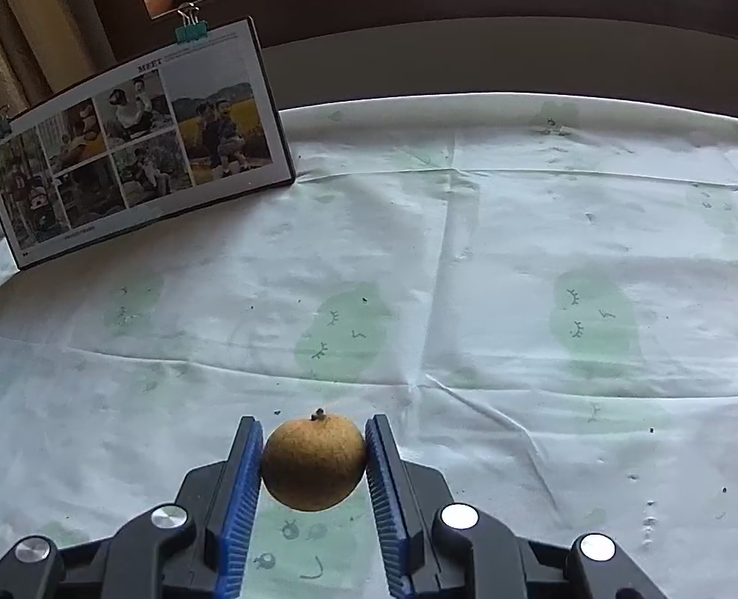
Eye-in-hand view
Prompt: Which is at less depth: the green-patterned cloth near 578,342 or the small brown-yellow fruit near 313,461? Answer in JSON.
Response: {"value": "small brown-yellow fruit"}

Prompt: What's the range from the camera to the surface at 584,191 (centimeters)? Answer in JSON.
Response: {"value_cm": 28.2}

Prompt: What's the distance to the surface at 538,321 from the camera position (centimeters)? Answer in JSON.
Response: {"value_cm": 21.0}

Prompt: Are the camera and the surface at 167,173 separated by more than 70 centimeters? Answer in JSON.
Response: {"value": false}

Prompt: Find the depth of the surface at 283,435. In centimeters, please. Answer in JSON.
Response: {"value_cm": 11.1}

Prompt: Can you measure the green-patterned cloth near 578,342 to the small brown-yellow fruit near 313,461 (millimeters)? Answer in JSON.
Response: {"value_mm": 143}

